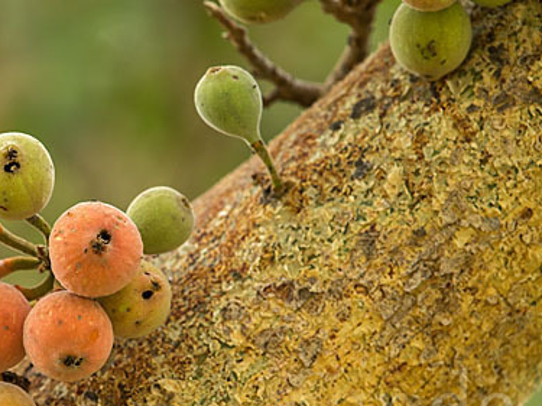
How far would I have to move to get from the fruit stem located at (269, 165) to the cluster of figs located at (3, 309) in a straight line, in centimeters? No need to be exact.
10 centimeters

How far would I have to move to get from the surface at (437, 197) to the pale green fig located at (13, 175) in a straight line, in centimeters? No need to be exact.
13 centimeters

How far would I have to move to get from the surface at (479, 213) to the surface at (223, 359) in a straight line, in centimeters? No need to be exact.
9 centimeters

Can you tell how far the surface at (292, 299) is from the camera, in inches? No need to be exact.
18 inches

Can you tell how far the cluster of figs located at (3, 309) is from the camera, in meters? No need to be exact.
0.44 meters

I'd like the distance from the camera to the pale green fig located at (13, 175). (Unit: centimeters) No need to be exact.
43 centimeters

